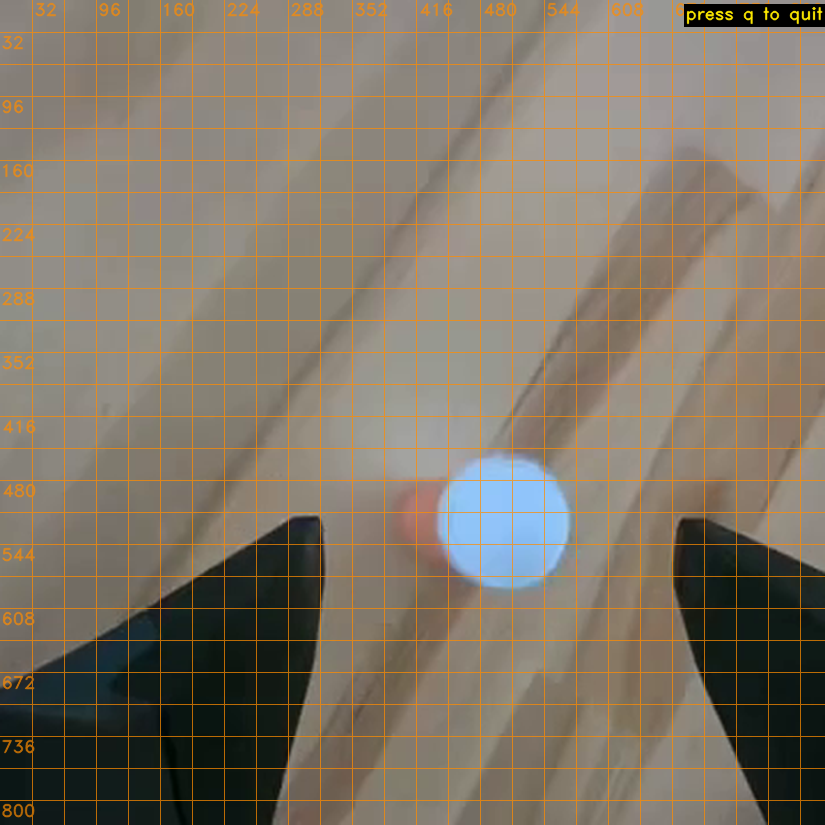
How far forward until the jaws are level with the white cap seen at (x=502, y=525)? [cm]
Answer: 2.8 cm
